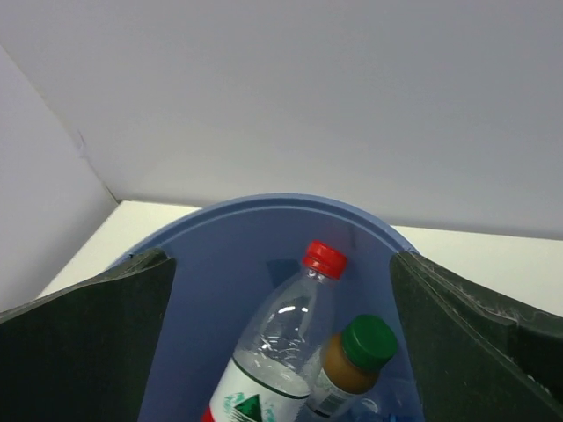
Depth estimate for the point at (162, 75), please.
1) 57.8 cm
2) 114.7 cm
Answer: 1
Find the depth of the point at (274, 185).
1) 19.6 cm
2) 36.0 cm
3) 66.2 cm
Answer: 3
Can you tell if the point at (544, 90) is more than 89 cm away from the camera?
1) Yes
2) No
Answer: 2
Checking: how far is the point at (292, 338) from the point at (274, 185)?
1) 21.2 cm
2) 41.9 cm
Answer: 2
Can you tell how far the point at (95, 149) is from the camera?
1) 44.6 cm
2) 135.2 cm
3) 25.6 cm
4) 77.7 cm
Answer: 4
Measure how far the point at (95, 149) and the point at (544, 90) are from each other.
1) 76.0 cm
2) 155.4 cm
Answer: 1
